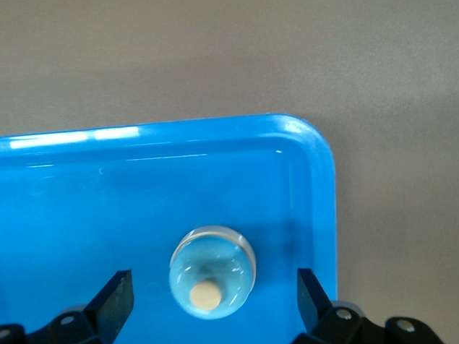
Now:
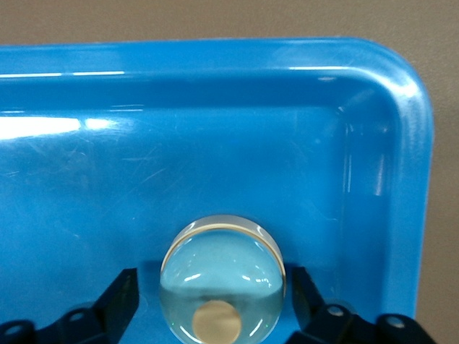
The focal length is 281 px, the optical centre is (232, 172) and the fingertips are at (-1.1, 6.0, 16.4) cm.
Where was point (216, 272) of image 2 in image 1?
[205, 264]
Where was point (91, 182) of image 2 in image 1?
[110, 201]
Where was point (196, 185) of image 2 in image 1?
[191, 205]
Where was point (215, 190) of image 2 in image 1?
[205, 208]
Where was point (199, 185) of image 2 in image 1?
[194, 205]
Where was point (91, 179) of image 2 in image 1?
[110, 199]
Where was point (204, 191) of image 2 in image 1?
[198, 209]
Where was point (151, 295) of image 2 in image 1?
[163, 280]
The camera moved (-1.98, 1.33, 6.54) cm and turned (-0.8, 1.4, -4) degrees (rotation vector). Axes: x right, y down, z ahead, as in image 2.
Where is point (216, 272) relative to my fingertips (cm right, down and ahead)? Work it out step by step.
Match in image 1: (205, 264)
Lens distortion: small
Corrected for the turn = (205, 264) rotated by (0.8, -1.4, 4) degrees = (192, 258)
Disparity in x = 192 - 216 = -24 px
Pixels from centre = 192 - 232 = -40 px
Depth = (focal length * move right - pixels from centre * move ahead) / disparity = (281 * (-1.98) - (-40) * 6.54) / (-24) = (-556.38 - (-261.6)) / (-24) = -294.78 / (-24) = 12.3 cm
Right of the camera = (x - centre x) * depth / focal length = (216 - 232) * 12.3 / 281 = -0.7 cm
Down from the camera = (y - centre y) * depth / focal length = (272 - 172) * 12.3 / 281 = 4.4 cm
Offset = (right, down, depth) - fingertips = (-0.7, 4.4, 12.3) - (-1.1, 6.0, 16.4) = (0.4, -1.6, -4.1) cm
If I closed now, would that point be between the fingertips? no
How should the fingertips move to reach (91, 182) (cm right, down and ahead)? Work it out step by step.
Match in image 1: (110, 201)
Lens distortion: small
Corrected for the turn = (110, 201) rotated by (0.8, -1.4, 4) degrees = (100, 188)
Disparity in x = 100 - 91 = 9 px, too small to triangulate
Depth: about 14.8 cm
Right of the camera = (x - centre x) * depth / focal length = (91 - 232) * 14.8 / 281 = -7.4 cm
Down from the camera = (y - centre y) * depth / focal length = (182 - 172) * 14.8 / 281 = 0.5 cm
Offset = (right, down, depth) - fingertips = (-7.4, 0.5, 14.8) - (-1.1, 6.0, 16.4) = (-6.3, -5.5, -1.6) cm
If I closed now, would that point be between the fingertips? no
